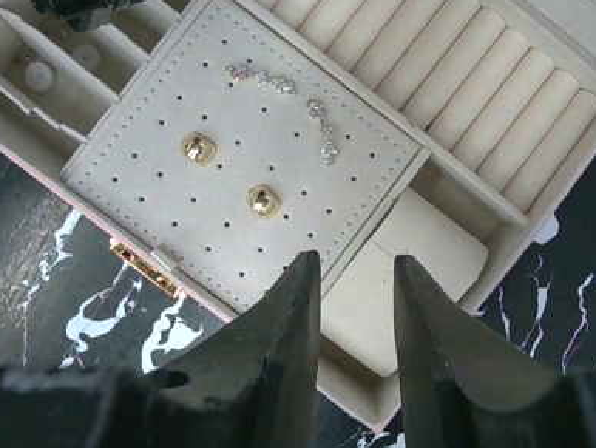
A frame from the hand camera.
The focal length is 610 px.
Input: how far left or right do the fingers have to go to be in line with the gold stud located at (196, 149)
A rough figure will do. Say it as you would aloud.
Output: left sixty-three millimetres
Input: Still short of the gold stud located at (196, 149) after the jaws advance 200 millimetres straight ahead?
Output: no
